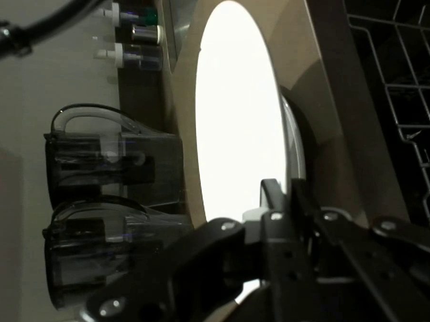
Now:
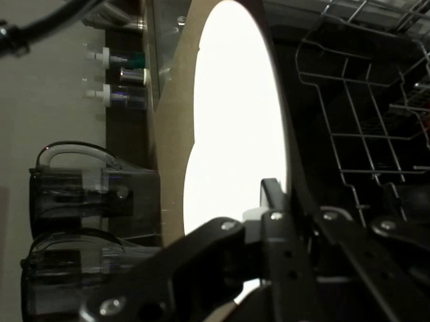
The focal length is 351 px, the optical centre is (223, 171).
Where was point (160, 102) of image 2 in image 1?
[178, 62]
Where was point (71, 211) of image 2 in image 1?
[90, 179]
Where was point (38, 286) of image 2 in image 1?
[62, 257]
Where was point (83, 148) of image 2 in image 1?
[100, 111]
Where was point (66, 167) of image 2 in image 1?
[83, 132]
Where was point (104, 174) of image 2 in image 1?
[121, 139]
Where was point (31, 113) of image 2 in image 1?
[39, 76]
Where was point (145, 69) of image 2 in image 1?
[159, 26]
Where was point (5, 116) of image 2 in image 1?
[12, 80]
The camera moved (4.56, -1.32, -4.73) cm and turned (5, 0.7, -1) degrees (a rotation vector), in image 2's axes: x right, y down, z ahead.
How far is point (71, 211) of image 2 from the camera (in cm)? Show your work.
Same point in image 1: (90, 179)
Lens distortion: small
Corrected for the turn = (90, 179) rotated by (-5, -0.7, 1) degrees = (84, 208)
Parallax in x = 84 − 71 = 13 px
Pixels from centre = 84 − 223 = -139 px
Depth = (focal length × move right − pixels from centre × move ahead) ÷ parallax = (351 × 4.56 − (-139) × (-4.73)) ÷ 13 = (1600.56 − 657.47) ÷ 13 = 943.09 ÷ 13 = 72.5 cm
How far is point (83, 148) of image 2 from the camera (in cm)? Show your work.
Same point in image 1: (100, 111)
Lens distortion: small
Corrected for the turn = (100, 111) rotated by (-5, -0.7, 1) degrees = (97, 140)
Parallax in x = 97 − 83 = 14 px
Pixels from centre = 97 − 223 = -126 px
Depth = (focal length × move right − pixels from centre × move ahead) ÷ parallax = (351 × 4.56 − (-126) × (-4.73)) ÷ 14 = (1600.56 − 595.98) ÷ 14 = 1004.58 ÷ 14 = 71.8 cm
